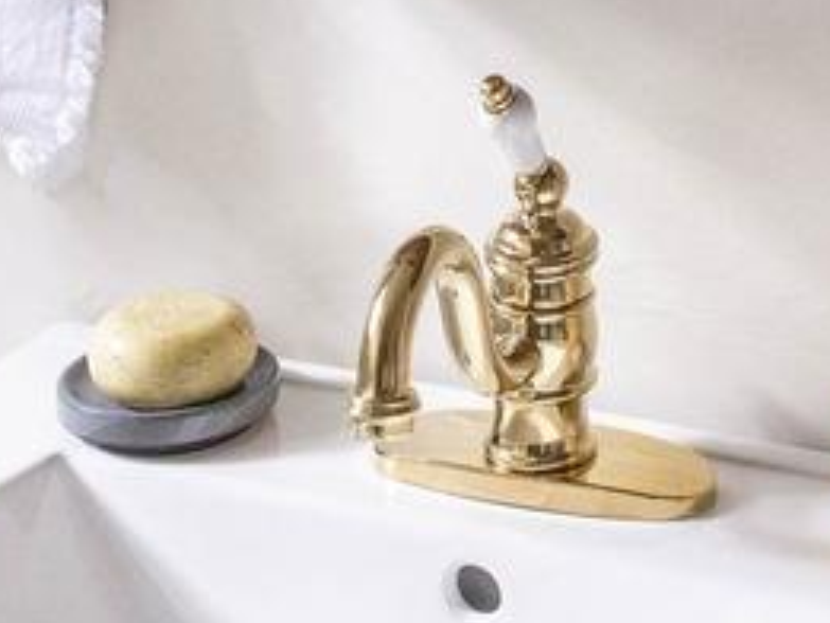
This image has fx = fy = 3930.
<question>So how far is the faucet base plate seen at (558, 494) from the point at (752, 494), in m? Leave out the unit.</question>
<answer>0.09</answer>
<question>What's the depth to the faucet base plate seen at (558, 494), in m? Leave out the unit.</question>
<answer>1.70</answer>
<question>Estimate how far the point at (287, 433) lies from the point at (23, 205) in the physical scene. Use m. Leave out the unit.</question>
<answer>0.23</answer>
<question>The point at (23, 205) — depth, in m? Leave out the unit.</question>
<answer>1.97</answer>
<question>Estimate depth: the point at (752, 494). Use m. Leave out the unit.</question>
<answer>1.72</answer>
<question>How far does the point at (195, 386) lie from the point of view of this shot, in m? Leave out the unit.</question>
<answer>1.77</answer>
